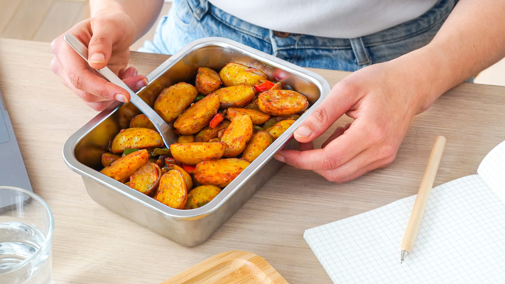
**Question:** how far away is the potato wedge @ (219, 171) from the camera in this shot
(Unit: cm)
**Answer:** Around 50 cm

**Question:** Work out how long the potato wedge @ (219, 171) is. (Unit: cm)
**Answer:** Around 5 cm

